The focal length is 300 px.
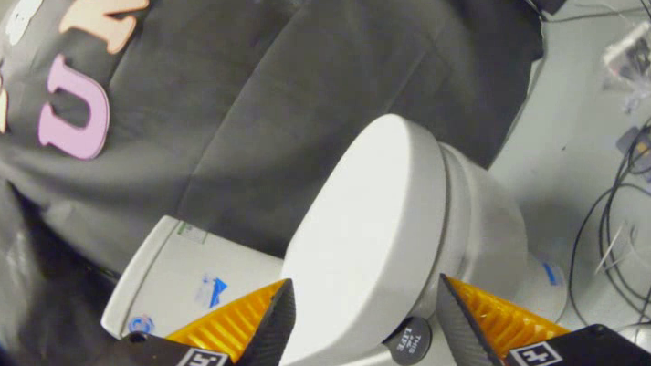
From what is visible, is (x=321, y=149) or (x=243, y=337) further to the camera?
(x=321, y=149)

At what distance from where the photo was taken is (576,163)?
0.45 m

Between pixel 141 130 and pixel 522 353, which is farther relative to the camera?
pixel 141 130

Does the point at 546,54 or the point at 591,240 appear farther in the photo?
the point at 546,54

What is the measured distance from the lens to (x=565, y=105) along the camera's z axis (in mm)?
528

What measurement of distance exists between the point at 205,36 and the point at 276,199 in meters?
0.51

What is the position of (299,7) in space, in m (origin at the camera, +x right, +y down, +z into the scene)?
(-0.084, -0.495, 0.624)

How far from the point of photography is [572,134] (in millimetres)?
486

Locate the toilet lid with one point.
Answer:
[362,239]

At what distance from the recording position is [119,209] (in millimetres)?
734

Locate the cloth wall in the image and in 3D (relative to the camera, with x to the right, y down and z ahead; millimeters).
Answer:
[289,57], at (-96, -346, 663)

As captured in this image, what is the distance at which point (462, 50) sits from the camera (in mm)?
649

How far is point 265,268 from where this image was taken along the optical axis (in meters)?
0.56

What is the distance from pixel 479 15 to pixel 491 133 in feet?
1.29

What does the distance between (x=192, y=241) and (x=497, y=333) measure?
1.902 feet

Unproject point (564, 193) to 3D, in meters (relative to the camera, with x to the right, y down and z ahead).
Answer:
(0.469, 0.032, 0.455)

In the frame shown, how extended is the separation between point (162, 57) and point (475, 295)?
0.81 m

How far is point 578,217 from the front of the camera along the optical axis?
0.40 meters

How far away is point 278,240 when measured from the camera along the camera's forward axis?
2.624 feet
